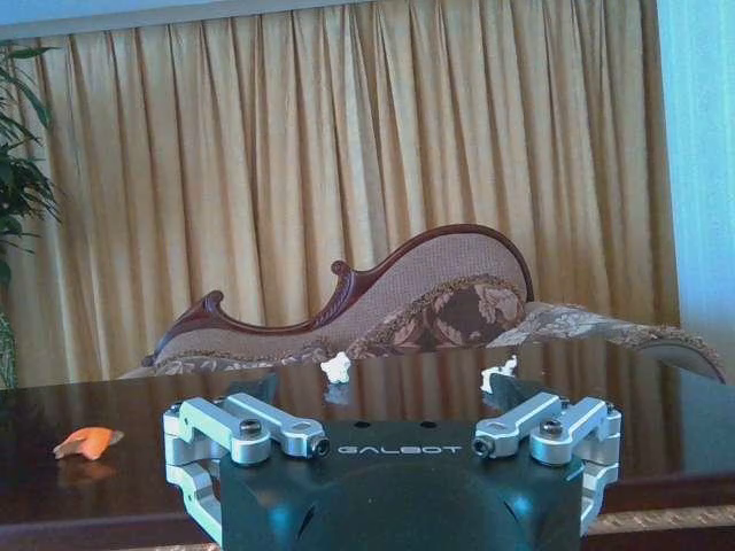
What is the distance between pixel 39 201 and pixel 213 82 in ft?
3.51

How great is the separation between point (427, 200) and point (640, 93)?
1288 mm

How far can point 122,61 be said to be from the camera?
2.46m

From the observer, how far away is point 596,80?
244.9cm

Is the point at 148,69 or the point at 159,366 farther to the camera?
the point at 148,69

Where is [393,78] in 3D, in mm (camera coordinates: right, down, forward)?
(168, -1098, 2453)

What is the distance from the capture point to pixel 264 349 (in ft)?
6.11

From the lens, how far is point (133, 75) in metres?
2.46

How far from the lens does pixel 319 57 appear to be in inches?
96.17

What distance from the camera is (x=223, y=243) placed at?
251.4 centimetres

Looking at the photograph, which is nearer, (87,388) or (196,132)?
(87,388)

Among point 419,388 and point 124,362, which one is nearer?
point 419,388

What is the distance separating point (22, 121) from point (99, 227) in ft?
2.27

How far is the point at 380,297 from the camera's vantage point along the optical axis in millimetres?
1915

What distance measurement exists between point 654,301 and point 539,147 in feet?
3.50

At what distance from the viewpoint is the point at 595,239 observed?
2.42m

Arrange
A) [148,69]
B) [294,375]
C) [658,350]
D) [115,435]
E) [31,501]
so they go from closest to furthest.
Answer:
[31,501] → [115,435] → [294,375] → [658,350] → [148,69]

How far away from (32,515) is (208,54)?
2.61m

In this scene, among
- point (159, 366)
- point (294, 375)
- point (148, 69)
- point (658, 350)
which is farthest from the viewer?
point (148, 69)

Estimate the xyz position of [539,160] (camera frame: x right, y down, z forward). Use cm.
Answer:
(97.0, -65.4, 246.2)

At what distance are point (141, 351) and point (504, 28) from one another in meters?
2.72

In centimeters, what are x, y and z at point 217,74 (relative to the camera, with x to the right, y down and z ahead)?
(-79.7, -112.8, 245.7)

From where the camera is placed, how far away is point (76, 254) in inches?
99.08
